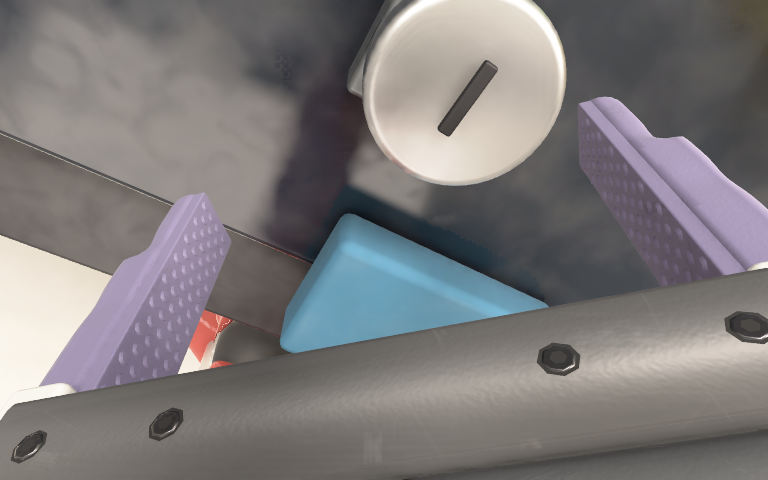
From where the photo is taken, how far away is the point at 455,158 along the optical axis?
17.2 centimetres

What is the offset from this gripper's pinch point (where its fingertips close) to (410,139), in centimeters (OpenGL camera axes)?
(0.7, 1.5, -1.6)

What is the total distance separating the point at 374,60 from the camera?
15.4 centimetres

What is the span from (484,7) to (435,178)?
5.6cm

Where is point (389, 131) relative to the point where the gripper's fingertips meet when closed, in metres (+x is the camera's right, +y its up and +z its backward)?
(0.000, 0.017, -0.014)

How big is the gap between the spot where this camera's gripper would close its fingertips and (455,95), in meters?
0.04

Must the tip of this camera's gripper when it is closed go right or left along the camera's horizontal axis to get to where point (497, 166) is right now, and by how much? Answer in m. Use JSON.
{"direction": "right", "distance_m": 0.038}

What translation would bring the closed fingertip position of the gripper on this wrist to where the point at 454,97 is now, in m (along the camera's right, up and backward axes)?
(0.021, 0.027, -0.008)

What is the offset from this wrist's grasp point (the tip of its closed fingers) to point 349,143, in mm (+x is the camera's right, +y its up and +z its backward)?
(-18, 28, -91)

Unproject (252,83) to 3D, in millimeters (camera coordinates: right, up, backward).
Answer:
(-59, 70, -225)

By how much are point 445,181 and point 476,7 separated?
5.6cm

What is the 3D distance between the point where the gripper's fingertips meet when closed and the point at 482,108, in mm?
40

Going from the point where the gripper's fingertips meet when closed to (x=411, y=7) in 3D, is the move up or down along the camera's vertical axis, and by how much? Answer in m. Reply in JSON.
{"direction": "up", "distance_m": 0.049}

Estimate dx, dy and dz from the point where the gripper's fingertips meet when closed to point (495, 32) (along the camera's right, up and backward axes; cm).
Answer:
(3.2, 4.3, 0.2)

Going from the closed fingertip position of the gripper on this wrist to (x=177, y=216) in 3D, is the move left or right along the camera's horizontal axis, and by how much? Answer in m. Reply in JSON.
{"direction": "left", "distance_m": 0.060}

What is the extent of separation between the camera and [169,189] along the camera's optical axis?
25.3 cm

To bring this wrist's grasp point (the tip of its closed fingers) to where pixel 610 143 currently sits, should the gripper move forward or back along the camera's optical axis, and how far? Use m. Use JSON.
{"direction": "back", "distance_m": 0.034}

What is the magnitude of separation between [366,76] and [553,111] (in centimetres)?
6.2

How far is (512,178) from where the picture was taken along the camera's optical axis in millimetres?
256

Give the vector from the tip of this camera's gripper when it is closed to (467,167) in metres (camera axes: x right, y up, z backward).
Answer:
(0.027, 0.006, -0.022)
